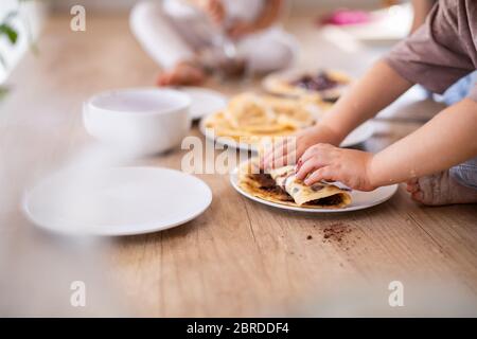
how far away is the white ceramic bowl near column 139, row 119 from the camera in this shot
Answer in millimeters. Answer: Roughly 1465 mm
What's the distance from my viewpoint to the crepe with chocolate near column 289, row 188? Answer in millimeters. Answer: Roughly 1313 mm
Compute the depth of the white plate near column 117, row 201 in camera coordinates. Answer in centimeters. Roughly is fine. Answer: Roughly 133 cm
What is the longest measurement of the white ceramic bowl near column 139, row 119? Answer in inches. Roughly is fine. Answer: Roughly 6 in
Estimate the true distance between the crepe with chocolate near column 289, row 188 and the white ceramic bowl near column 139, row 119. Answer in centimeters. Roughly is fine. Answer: Roughly 28 cm
